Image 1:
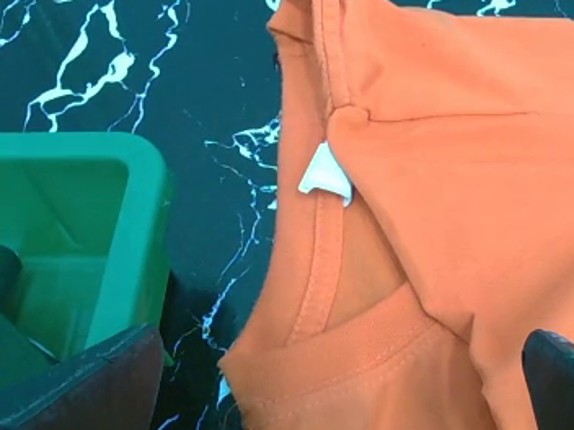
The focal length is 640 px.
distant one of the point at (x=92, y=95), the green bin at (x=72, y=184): The point at (x=92, y=95).
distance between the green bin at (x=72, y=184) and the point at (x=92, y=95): 0.106m.
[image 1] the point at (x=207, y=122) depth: 0.302m.
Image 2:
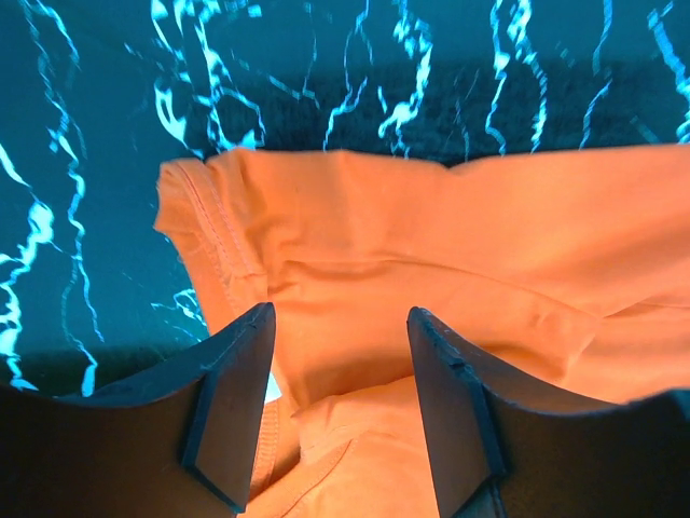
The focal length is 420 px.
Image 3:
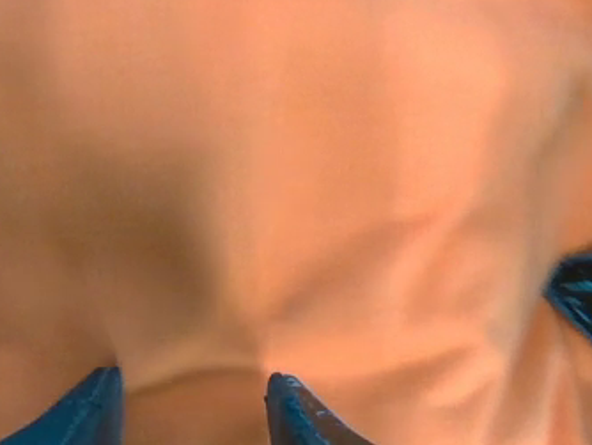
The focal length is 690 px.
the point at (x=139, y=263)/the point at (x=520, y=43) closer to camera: The point at (x=139, y=263).
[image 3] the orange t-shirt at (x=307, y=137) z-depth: 0.167m.
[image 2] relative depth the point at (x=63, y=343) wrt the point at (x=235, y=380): 0.134m.
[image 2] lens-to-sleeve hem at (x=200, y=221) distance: 0.192m.
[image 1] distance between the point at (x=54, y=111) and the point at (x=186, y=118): 0.064m.
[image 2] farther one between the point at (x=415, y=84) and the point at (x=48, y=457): The point at (x=415, y=84).
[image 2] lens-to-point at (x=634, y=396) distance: 0.260m.
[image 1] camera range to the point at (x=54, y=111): 0.317m.
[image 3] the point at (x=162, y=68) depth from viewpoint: 0.152m.
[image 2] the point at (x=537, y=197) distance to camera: 0.226m.
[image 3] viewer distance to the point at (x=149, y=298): 0.155m.
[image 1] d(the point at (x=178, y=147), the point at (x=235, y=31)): 0.078m.
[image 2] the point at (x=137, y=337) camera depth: 0.234m.
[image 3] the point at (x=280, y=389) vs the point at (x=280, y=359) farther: The point at (x=280, y=359).
